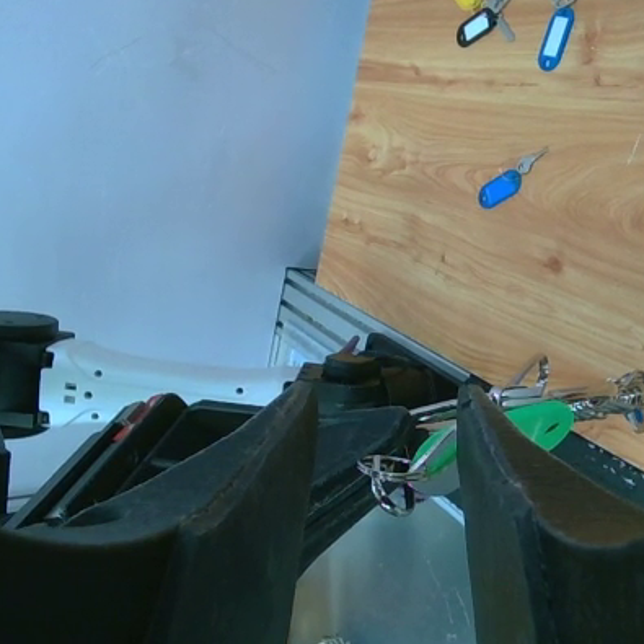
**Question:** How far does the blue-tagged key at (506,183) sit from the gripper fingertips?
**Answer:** 41.9 centimeters

